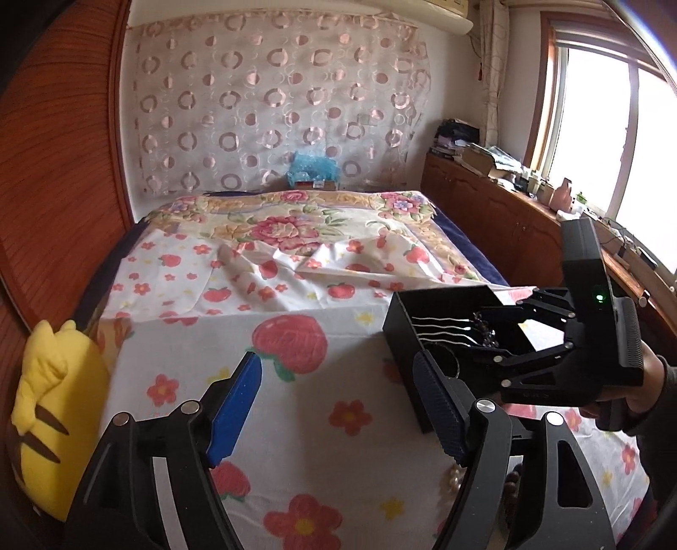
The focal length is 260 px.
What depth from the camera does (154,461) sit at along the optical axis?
13.8cm

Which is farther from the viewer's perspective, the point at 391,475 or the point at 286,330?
the point at 286,330

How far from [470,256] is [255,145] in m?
1.594

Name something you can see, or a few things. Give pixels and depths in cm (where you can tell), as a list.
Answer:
- black open box (402,322): 23.2 cm
- wooden headboard (51,169)
- wooden cabinet (508,220): 129.6 cm
- yellow plush toy (47,423)

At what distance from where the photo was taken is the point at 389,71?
1.421 meters

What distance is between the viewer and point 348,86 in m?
1.476

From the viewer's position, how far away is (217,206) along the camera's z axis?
1.099 metres

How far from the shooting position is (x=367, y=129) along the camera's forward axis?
172.4 cm

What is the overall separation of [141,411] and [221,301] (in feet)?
1.603

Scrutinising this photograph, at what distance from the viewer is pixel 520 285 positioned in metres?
1.268

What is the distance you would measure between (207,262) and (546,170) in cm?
224.4

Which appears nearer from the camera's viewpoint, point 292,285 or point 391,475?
point 391,475

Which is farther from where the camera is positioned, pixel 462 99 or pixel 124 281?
pixel 462 99

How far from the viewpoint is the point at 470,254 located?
1.016m

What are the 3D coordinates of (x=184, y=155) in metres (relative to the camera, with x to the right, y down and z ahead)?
(-1.130, -0.972, 1.488)

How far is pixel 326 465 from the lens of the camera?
0.167 m

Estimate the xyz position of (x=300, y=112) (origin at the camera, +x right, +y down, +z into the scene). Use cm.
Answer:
(-26.9, -126.2, 155.8)

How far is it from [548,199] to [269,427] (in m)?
1.859
